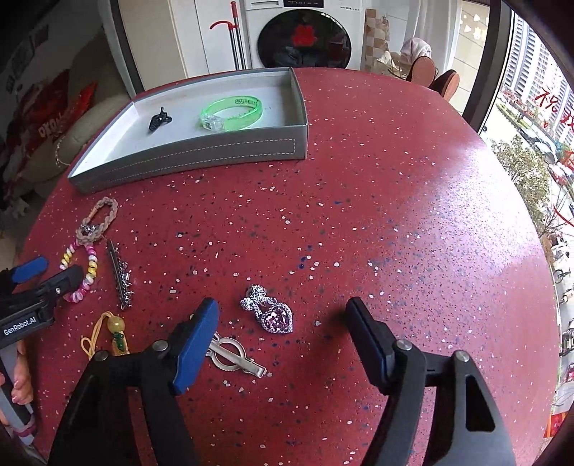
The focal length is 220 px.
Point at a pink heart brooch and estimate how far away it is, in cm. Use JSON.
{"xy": [269, 312], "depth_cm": 11.8}
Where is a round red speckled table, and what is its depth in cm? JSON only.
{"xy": [395, 215], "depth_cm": 15.6}
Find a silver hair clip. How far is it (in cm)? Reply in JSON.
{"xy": [120, 276], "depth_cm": 13.3}
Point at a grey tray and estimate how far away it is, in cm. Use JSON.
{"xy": [201, 151], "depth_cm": 17.4}
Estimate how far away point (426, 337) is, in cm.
10.9
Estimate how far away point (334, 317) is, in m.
0.122
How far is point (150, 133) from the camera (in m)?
0.242
